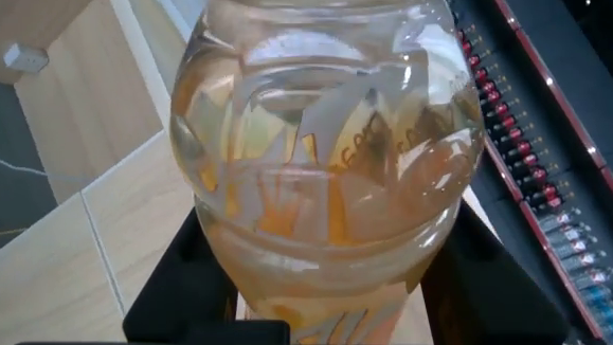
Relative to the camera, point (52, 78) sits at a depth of 107.1 centimetres.
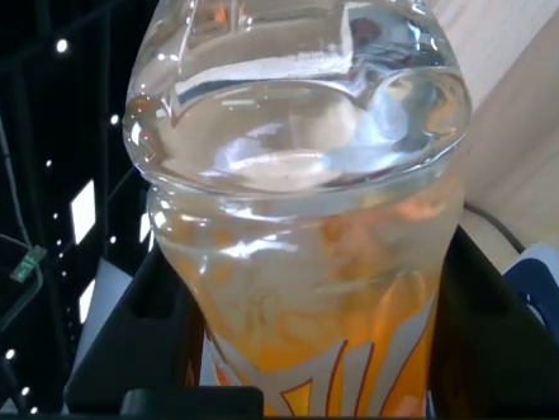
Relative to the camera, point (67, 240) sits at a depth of 347.1 centimetres.
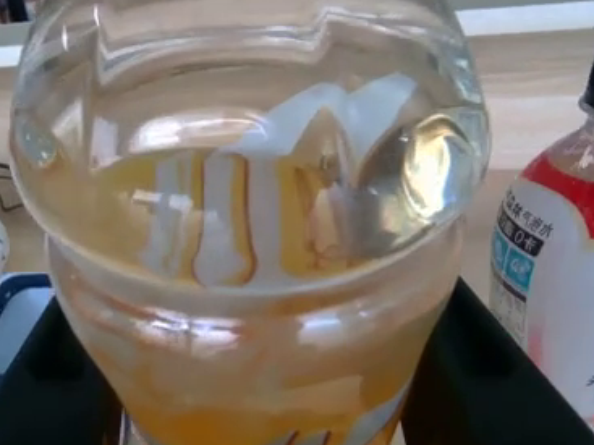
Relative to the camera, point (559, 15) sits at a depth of 38.9 centimetres.
